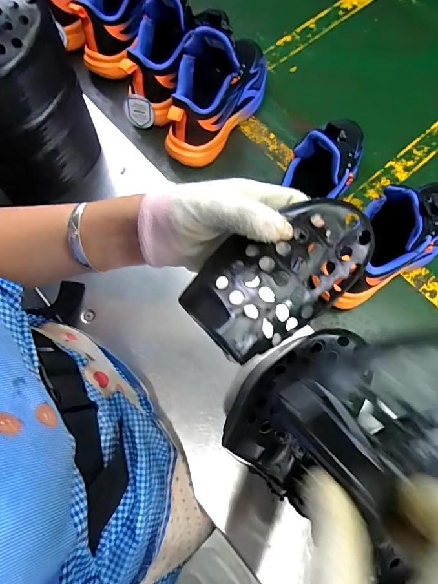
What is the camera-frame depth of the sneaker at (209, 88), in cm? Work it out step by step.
Opposite edges: (222, 11), (187, 166)
Actual size parallel to the image plane ≈ 23.2 cm
Size in the image = √((222 − 187)² + (166 − 11)²) = 159 px
Focal length ≈ 360 px
Depth = focal length × actual size / size in the image = 360 × 23.2 / 159 = 52.5 cm
